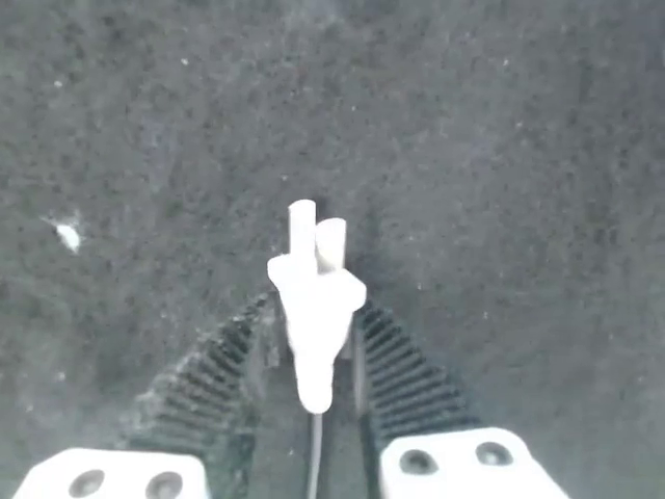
| the spot at (x=103, y=262) depth estimate (mm) | 110 |
| range to the white two-prong plug located at (x=313, y=276) (mm) | 107 |
| the spot at (x=99, y=113) distance from viewpoint (mm) | 98 |
